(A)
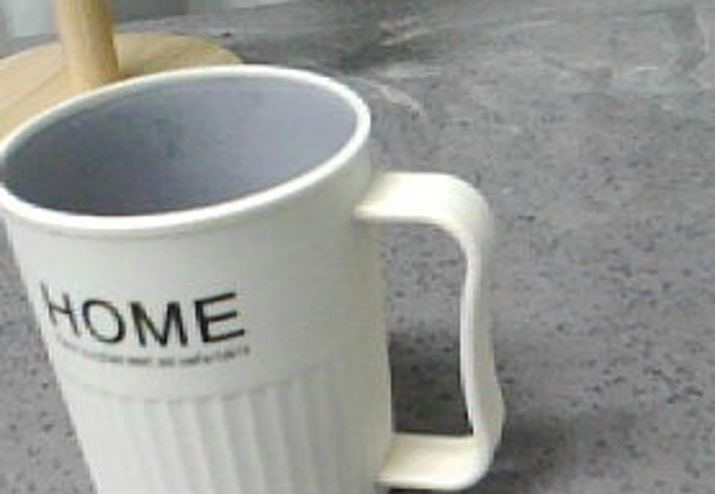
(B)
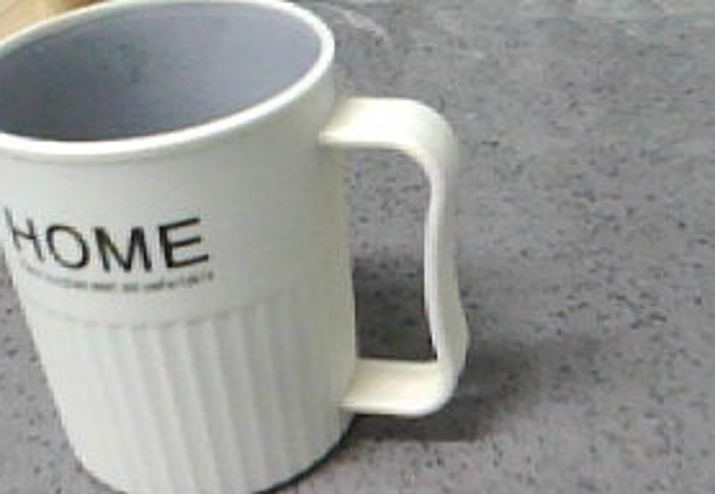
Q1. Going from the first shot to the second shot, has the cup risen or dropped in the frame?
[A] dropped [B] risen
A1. B

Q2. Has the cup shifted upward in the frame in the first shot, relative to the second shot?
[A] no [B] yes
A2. A

